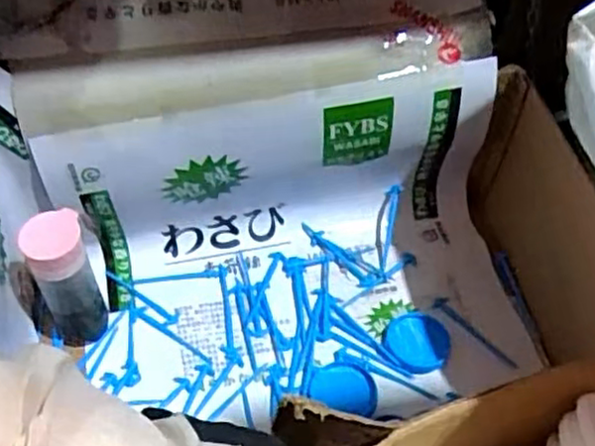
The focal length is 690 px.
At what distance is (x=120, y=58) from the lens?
72.8cm

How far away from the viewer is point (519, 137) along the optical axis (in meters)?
0.937

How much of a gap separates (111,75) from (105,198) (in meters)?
0.166

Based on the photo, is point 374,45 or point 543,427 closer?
point 543,427

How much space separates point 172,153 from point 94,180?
0.098 meters

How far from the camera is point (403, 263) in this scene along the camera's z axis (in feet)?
3.092

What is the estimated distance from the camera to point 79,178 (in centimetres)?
79.3

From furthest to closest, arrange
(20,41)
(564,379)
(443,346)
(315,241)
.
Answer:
(315,241) > (443,346) > (20,41) > (564,379)

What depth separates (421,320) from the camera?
0.893 m

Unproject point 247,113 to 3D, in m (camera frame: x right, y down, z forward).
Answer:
(-0.058, -0.124, 0.787)

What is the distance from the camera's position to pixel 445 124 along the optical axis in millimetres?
897

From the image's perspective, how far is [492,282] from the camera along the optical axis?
91.9 centimetres

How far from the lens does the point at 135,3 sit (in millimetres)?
736

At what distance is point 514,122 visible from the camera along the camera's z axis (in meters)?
0.924

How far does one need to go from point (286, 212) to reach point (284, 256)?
0.194 ft

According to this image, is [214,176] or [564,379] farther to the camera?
[214,176]

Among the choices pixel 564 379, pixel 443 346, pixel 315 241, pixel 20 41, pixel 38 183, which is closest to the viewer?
pixel 564 379

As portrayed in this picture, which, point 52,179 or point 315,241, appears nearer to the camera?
point 52,179

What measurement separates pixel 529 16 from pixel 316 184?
1.068 ft

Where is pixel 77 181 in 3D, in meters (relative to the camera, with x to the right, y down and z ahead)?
(-0.256, -0.048, 0.796)

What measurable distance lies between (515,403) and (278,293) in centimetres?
46.3

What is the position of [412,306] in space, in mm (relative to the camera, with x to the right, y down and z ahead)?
(148, 109, 911)

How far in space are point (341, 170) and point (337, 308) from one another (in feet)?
0.587
